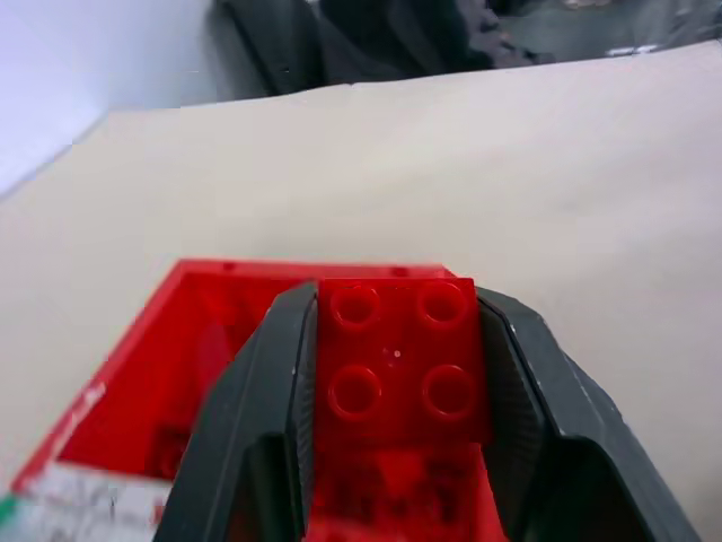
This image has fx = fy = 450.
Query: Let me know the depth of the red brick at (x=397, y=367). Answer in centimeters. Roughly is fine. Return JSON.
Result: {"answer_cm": 8}
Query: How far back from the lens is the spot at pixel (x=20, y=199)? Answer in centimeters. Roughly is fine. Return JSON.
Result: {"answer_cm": 56}
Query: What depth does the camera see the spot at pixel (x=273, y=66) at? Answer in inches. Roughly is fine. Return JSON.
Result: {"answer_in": 35}
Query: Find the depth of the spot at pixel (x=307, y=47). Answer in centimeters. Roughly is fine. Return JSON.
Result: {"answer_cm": 90}
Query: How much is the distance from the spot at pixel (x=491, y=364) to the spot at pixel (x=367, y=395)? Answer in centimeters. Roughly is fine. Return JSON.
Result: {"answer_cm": 2}
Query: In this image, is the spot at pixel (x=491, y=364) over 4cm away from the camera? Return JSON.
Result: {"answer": true}
